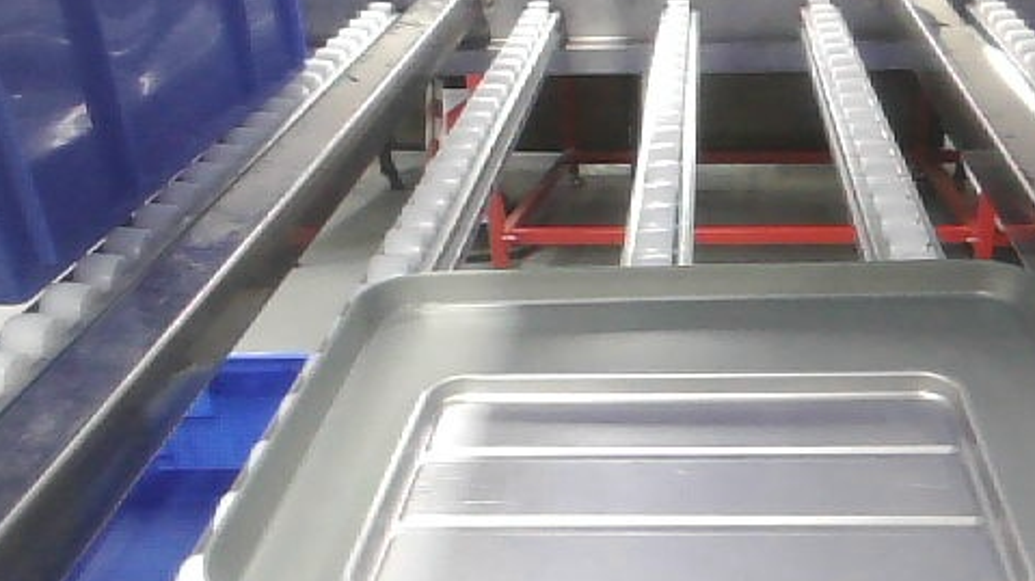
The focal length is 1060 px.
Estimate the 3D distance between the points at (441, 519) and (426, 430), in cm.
6.0
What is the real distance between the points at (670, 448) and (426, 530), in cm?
10.4
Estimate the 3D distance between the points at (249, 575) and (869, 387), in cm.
26.1
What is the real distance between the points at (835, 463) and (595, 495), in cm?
9.7
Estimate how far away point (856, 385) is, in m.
0.464
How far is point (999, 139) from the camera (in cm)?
69.6
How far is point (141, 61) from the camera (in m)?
0.652
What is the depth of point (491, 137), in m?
0.813
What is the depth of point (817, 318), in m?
0.531
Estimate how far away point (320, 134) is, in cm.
72.1
